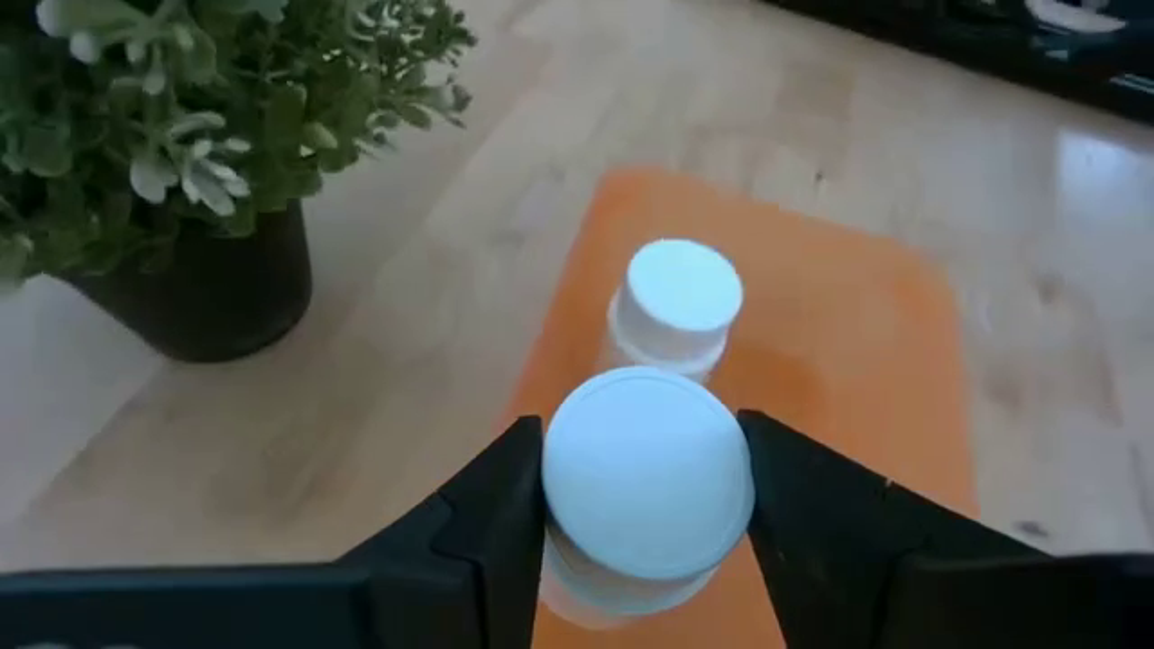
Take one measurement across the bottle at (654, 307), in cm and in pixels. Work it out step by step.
True size ≈ 3.9 cm
Edges: (613, 299), (730, 322)
Apparent size = √((730 - 613)² + (322 - 299)²) = 119 px
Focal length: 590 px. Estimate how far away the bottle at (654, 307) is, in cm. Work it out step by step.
Depth = focal length · true size / apparent size = 590 · 3.9 / 119 = 19.3 cm
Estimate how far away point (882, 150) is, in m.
0.358
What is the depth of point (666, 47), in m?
0.390
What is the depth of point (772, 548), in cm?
8.7
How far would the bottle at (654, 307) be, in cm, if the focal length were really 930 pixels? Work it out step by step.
Depth = focal length · true size / apparent size = 930 · 3.9 / 119 = 30.5 cm
